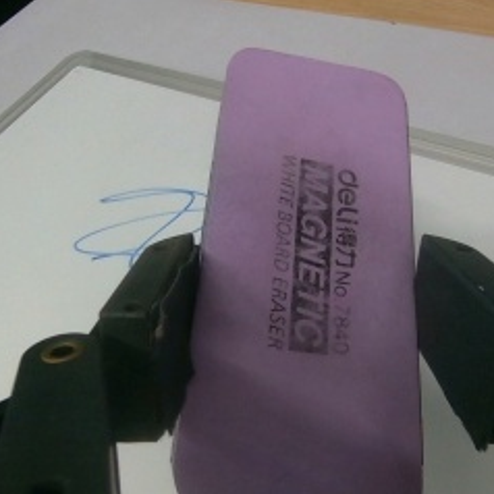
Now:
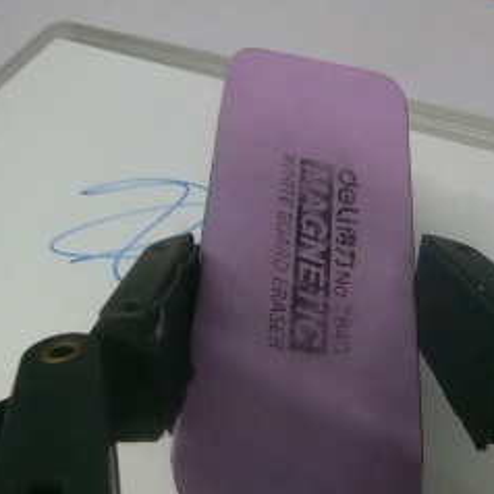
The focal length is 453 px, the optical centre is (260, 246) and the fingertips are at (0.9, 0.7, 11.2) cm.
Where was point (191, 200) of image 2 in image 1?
[197, 206]
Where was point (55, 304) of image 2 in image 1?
[76, 298]
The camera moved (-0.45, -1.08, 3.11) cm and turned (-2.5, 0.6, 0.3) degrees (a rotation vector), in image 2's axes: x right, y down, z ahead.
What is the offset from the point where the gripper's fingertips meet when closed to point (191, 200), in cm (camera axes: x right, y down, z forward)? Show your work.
Same point in image 1: (197, 206)
Lens distortion: small
Corrected for the turn = (197, 206) rotated by (2.5, -0.6, -0.3) degrees = (192, 186)
Disparity in y = 186 − 200 = -14 px
Pixels from centre = 186 − 246 = -60 px
Depth = (focal length × move down − pixels from centre × move ahead) / disparity = (453 × (-1.08) − (-60) × 3.11) / (-14) = (-489.24 − (-186.6)) / (-14) = -302.64 / (-14) = 21.6 cm
Right of the camera = (x − centre x) × depth / focal length = (191 − 260) × 21.6 / 453 = -3.3 cm
Down from the camera = (y − centre y) × depth / focal length = (200 − 246) × 21.6 / 453 = -2.2 cm
From the fingertips = (right, down, depth) − fingertips = (-3.3, -2.2, 21.6) − (0.9, 0.7, 11.2) = (-4.2, -2.9, 10.4) cm
If I closed now, would that point be between the fingertips? no
